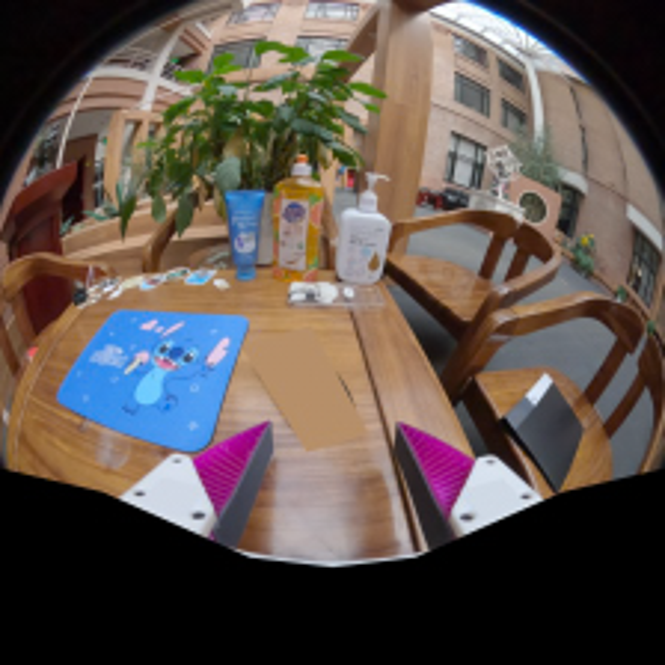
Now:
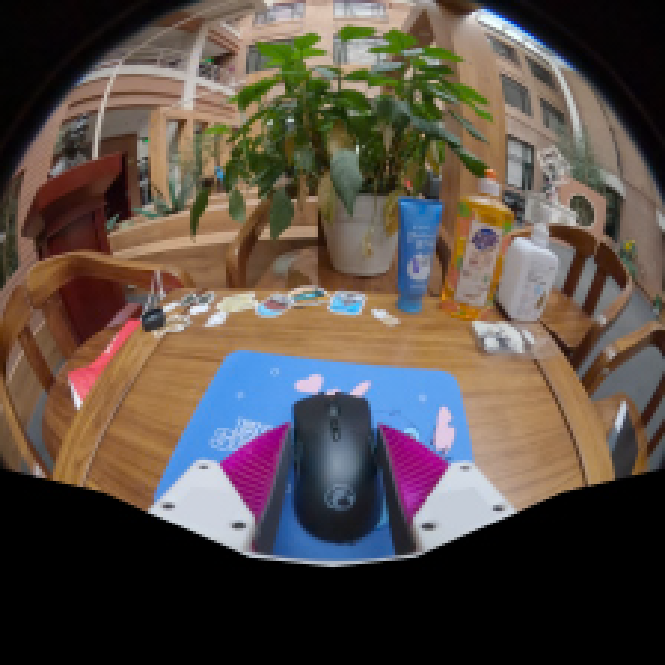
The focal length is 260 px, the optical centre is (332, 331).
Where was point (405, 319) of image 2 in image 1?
[236, 284]
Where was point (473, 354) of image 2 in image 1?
[280, 306]
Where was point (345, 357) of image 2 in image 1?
[178, 310]
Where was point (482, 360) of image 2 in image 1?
[287, 310]
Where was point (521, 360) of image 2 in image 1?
[330, 311]
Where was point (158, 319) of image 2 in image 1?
[83, 297]
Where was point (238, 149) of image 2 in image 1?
[163, 159]
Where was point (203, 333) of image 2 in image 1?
[105, 303]
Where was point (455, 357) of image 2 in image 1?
[260, 308]
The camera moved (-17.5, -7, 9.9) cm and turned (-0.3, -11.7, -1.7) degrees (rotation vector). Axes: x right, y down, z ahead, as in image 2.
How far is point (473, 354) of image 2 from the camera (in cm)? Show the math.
Match in image 1: (280, 306)
Lens distortion: too large to triangulate
Depth by eye ≈ 29.1 cm
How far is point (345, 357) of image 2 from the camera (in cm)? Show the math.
Match in image 1: (178, 310)
Lens distortion: too large to triangulate
Depth by eye ≈ 29.0 cm
